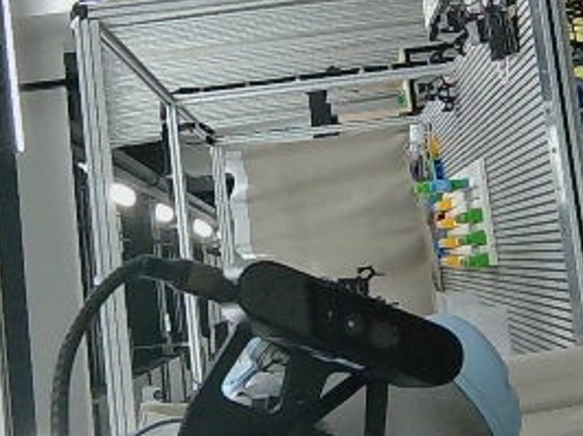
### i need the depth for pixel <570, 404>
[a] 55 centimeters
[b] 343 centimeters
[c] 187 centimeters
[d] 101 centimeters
c

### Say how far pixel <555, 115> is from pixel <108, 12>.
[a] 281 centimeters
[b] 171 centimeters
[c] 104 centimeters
c

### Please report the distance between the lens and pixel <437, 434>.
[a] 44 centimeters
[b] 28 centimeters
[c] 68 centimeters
a

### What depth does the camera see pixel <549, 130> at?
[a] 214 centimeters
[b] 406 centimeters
a

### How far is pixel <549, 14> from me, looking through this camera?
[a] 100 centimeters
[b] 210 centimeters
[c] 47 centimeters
b

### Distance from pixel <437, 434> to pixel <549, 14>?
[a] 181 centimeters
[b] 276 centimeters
a

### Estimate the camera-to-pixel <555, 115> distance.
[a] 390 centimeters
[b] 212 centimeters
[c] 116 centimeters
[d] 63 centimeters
b

